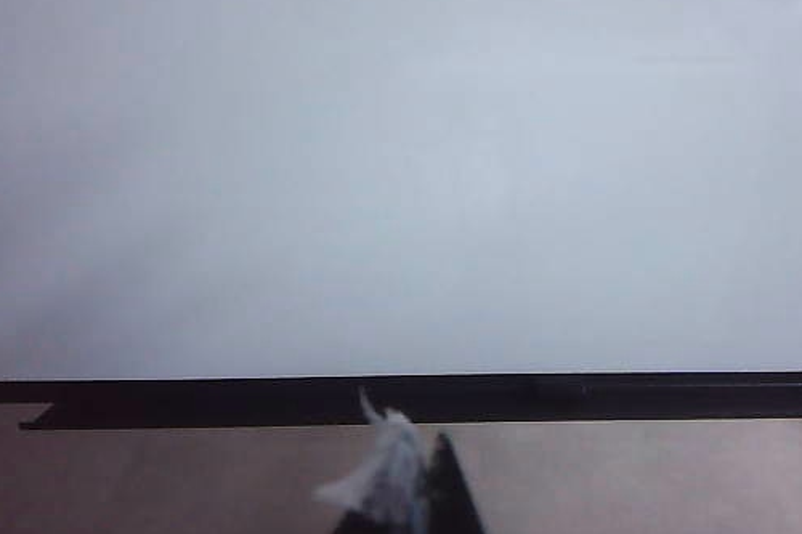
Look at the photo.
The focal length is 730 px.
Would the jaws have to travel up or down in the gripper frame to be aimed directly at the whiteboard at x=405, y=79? down
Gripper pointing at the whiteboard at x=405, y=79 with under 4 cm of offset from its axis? no
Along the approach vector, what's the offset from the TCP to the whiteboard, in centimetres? 29.8
